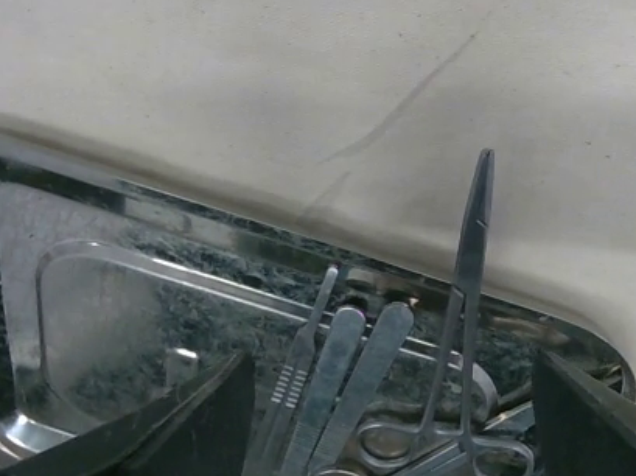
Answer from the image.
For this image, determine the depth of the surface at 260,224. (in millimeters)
Roughly 193 mm.
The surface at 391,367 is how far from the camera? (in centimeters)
Roughly 21.1 cm.
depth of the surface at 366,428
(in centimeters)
Roughly 22.6 cm.
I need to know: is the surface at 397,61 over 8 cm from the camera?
Yes.
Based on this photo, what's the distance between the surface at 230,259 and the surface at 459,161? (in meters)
Roughly 0.081 m.
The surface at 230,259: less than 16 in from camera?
Yes.
